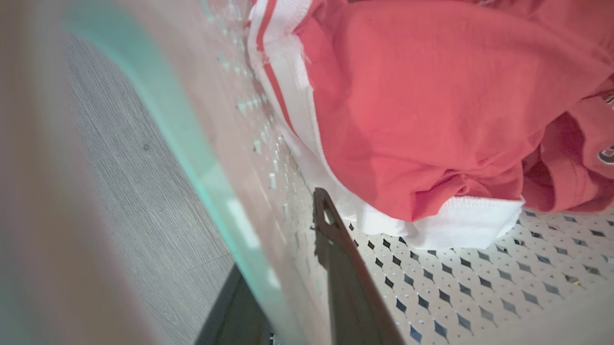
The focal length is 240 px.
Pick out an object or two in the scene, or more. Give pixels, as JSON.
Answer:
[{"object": "basket wall", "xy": [230, 143]}]

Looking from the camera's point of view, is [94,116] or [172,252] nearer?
[94,116]

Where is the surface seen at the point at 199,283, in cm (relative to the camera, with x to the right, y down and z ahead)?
(-20.7, 23.0, 45.1)

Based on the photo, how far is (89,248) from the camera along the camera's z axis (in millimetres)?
423

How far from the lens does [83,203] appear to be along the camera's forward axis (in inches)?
15.81

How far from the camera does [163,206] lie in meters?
0.411

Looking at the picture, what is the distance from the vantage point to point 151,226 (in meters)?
0.419

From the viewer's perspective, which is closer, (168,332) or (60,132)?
(60,132)

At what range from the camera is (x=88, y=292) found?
43.8 cm

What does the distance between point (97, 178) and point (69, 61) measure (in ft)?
0.622

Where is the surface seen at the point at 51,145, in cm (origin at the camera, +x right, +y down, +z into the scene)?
(-43.0, -3.5, 37.5)

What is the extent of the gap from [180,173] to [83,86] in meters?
0.200

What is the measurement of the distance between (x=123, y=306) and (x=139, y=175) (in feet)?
0.949

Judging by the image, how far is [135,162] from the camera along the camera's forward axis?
1.275 ft

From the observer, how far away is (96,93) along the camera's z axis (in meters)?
0.358

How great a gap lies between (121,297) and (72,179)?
0.249 m

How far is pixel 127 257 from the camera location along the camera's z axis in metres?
0.433
